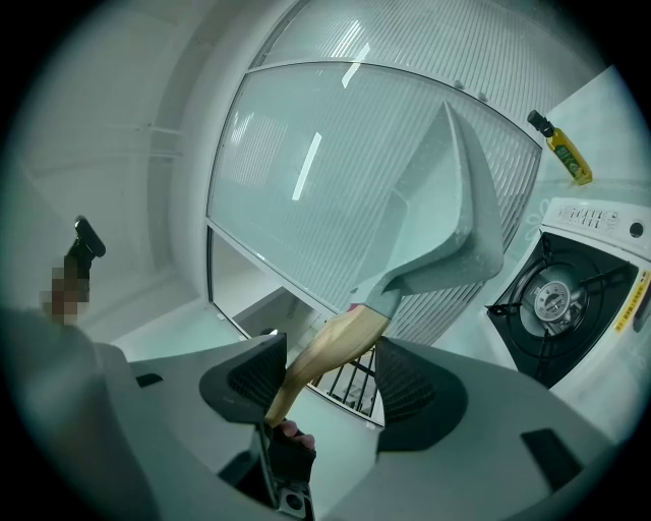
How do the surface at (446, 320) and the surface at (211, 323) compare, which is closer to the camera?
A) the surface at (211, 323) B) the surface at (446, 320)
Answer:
B
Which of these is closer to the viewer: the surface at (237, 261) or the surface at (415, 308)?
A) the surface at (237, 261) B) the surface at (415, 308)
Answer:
B
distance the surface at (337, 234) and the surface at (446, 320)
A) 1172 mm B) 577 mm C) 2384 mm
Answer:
B
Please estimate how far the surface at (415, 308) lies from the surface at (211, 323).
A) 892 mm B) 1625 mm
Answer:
B
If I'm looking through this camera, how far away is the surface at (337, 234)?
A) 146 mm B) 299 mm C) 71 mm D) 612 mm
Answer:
D
